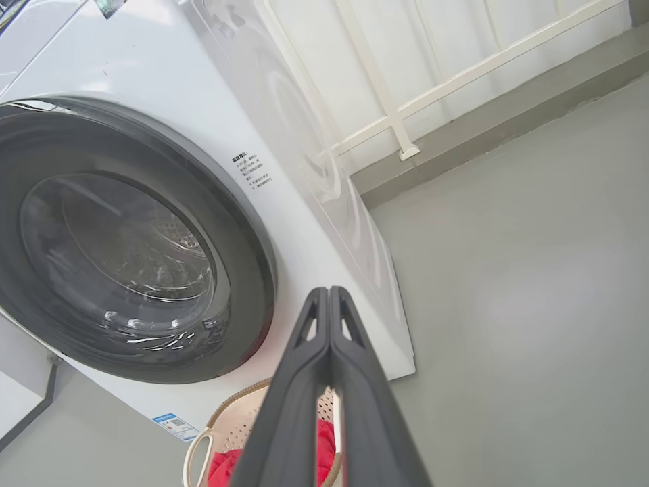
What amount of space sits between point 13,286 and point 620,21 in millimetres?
1813

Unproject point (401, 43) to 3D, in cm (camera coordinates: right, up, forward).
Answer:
(25.8, 66.4, 108.7)

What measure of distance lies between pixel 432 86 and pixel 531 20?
35.7 centimetres

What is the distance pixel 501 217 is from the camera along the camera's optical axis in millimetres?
820

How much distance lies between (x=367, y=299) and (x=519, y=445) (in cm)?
27.5

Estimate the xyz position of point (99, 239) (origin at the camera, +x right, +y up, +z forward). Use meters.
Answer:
(-0.373, 0.005, 0.531)

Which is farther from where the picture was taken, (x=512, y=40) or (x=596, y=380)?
(x=512, y=40)

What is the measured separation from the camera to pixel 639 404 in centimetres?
39.3

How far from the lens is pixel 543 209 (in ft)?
2.499

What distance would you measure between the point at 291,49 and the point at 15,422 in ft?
5.859

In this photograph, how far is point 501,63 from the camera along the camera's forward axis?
3.454ft

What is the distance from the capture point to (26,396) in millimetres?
1254

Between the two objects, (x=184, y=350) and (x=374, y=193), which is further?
(x=374, y=193)

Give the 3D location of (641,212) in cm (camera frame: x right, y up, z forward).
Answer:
(59.4, 5.8, 60.5)

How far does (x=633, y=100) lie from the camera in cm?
89.6

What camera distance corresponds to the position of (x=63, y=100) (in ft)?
1.118

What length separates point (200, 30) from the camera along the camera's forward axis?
0.353 m

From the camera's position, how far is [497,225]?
0.802 metres

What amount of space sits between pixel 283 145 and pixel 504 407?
0.494m

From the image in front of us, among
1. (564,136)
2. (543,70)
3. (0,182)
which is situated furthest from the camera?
(543,70)

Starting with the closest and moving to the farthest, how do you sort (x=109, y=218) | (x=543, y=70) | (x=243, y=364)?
(x=109, y=218), (x=243, y=364), (x=543, y=70)

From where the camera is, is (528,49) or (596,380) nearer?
(596,380)

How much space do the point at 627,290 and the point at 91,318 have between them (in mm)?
888
